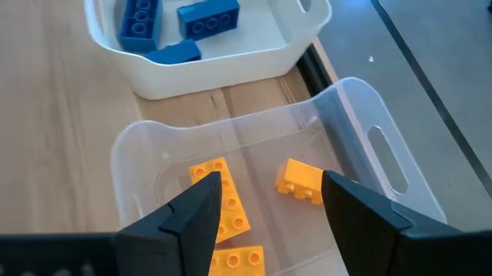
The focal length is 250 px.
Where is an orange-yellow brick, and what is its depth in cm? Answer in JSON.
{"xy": [238, 261], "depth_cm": 18.4}
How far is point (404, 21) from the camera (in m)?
1.592
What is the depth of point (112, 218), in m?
0.207
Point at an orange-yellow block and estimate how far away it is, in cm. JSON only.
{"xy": [300, 176], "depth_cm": 20.7}
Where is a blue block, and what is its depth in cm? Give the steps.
Position in the image: (142, 16)
Opposite edges: (122, 23), (160, 27)
Apparent size = √((160 − 122)² + (27 − 23)²) = 38 px
Real size ≈ 3.6 cm
Distance = focal length × real size / apparent size = 250 × 3.6 / 38 = 23.7 cm
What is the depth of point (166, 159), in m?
0.232
